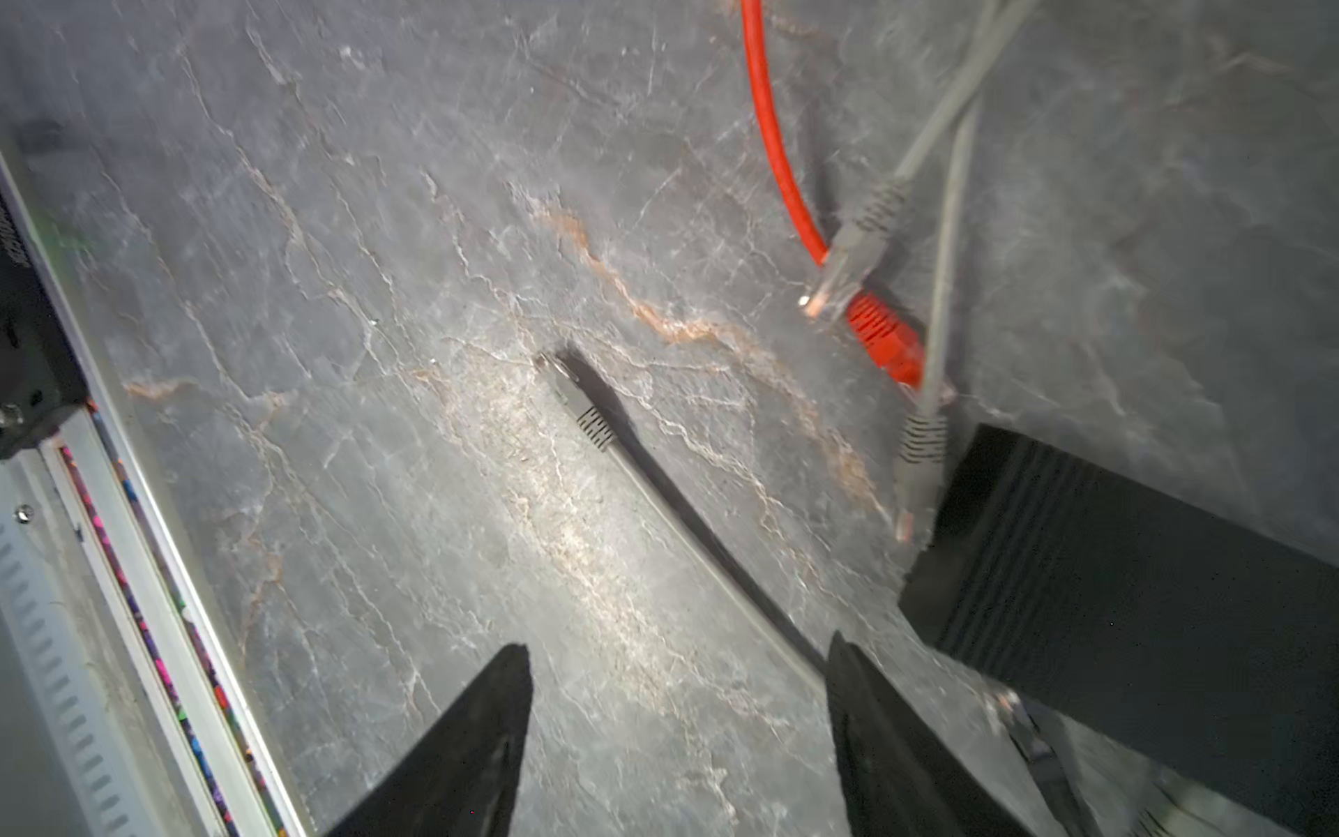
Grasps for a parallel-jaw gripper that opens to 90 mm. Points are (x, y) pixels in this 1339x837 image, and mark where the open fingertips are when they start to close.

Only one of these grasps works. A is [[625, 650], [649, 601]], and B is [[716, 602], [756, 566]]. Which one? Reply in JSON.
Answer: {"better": "B", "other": "misses"}

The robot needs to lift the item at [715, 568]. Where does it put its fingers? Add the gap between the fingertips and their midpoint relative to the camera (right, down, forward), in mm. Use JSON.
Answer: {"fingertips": [[718, 617], [769, 568]], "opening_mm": 27, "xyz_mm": [25, 67, 177]}

